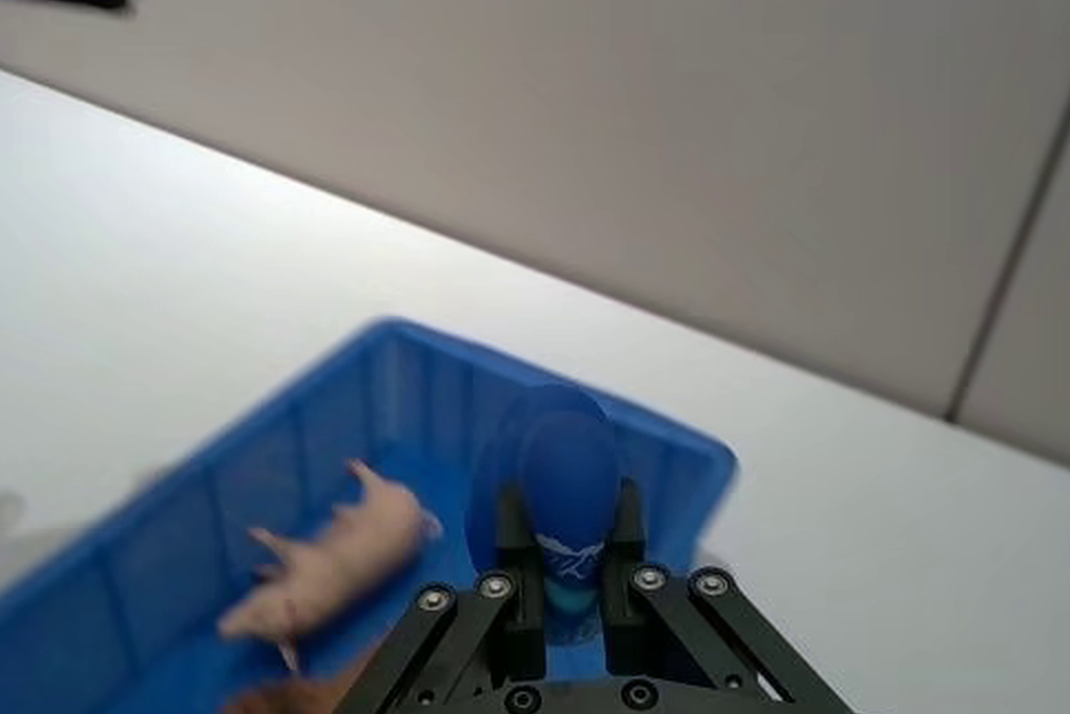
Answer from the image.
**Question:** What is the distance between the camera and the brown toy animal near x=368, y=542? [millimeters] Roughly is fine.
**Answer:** about 337 mm

